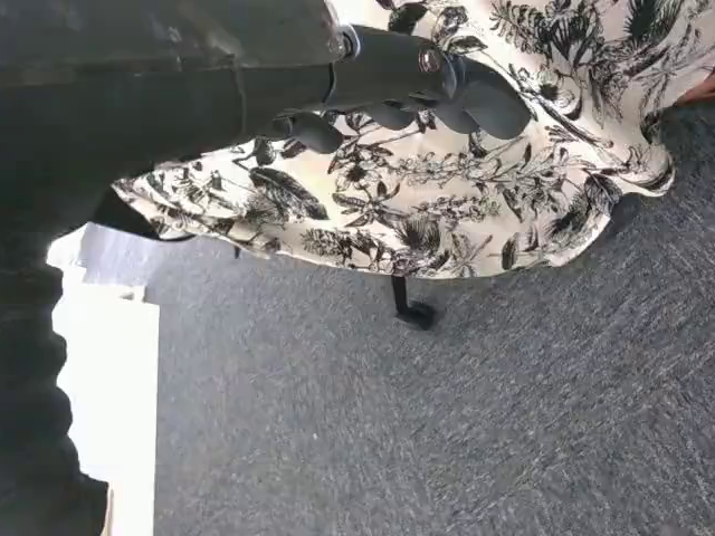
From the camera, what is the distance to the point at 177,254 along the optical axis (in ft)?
7.129

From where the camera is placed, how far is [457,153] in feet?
1.351

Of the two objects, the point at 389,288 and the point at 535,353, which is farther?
the point at 389,288

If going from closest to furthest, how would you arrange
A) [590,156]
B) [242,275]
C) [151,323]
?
[590,156]
[242,275]
[151,323]

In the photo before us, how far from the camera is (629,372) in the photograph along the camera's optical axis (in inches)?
20.41

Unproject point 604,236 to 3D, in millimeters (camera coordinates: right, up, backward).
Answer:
(306, 40, -574)

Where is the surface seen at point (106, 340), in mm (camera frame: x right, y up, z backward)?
(-1035, -300, -2100)

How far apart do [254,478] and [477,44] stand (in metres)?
1.153

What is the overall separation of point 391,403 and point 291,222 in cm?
47.3

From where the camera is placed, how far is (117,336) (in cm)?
212.4

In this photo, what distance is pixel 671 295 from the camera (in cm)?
49.7

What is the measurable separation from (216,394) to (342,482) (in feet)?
2.330

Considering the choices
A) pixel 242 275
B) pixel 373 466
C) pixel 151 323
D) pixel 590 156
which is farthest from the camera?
pixel 151 323

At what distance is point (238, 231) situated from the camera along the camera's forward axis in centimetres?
49.7

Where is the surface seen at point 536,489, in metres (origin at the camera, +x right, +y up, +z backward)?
(0.223, -0.276, -0.581)

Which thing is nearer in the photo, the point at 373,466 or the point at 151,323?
the point at 373,466

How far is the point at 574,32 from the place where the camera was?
32.2 centimetres

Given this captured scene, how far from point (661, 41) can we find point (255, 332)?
119.5cm

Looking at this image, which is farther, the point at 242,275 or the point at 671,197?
the point at 242,275

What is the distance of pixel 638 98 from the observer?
0.368 m

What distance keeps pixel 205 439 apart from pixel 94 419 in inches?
25.92

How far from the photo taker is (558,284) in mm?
614

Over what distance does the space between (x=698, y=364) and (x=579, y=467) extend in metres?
0.180
